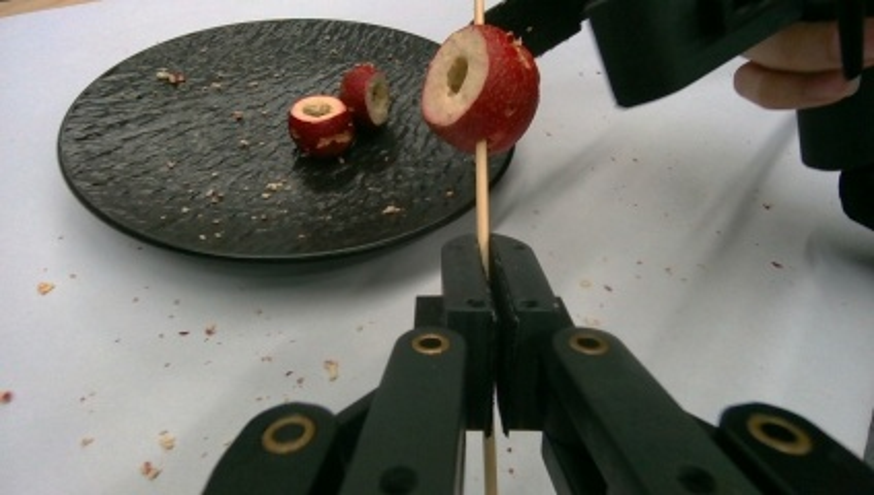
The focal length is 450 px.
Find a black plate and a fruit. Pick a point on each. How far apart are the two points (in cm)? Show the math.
Black plate: at (192, 176), depth ~ 19.3 cm
Fruit: at (481, 93), depth ~ 9.7 cm
Offset in the image plane ~ 11.5 cm
Depth offset = 19.3 - 9.7 = 9.6 cm
Straight-line distance = sqrt(offset in the image plane**2 + depth offset**2) = sqrt(11.5**2 + 9.6**2) = 15.0 cm
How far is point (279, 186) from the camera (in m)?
0.20
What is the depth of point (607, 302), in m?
0.18
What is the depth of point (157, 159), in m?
0.20
